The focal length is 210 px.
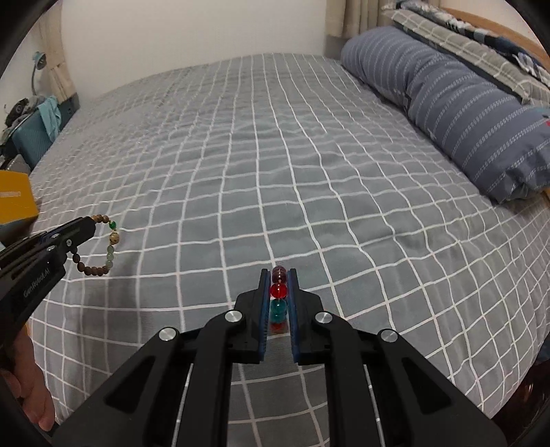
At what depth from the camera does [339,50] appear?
2.593ft

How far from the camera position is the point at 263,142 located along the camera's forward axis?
0.37 meters

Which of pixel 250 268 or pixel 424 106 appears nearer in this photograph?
pixel 250 268

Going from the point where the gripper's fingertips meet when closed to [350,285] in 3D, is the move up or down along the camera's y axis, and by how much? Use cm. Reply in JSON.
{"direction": "down", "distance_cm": 2.3}

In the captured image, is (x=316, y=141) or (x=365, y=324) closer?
(x=365, y=324)

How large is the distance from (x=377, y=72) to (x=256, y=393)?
2.686 ft

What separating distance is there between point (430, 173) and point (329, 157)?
0.19m

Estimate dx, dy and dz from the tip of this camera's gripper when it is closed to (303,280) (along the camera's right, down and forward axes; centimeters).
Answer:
(2.0, 1.7, 6.8)

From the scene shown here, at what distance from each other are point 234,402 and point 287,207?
214 millimetres

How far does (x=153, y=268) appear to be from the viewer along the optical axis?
195mm

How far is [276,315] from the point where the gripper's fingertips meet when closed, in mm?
22

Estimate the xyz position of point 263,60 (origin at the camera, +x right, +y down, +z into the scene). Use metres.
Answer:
(-0.079, -0.712, 0.721)

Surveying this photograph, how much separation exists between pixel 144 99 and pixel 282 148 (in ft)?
2.28

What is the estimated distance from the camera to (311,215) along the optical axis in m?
0.25

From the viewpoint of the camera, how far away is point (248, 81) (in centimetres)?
63.1

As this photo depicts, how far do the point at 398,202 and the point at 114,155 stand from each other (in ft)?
1.94

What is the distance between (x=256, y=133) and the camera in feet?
1.28

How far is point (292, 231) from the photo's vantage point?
0.23 meters

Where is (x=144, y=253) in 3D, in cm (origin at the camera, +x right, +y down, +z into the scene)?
(-15.7, 3.4, 20.5)

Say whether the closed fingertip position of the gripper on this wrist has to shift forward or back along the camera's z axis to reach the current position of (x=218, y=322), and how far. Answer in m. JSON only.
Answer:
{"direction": "back", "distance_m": 0.061}

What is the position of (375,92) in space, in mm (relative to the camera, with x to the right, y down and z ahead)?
(345, -481, 612)

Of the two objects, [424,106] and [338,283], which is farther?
[424,106]

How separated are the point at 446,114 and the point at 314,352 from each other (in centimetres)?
50.0

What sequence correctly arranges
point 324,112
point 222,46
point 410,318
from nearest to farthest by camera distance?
point 410,318 < point 324,112 < point 222,46

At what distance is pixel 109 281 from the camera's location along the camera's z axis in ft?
0.58

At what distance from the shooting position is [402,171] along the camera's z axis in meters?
0.31

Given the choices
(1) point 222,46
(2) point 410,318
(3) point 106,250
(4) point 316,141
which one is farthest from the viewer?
(1) point 222,46
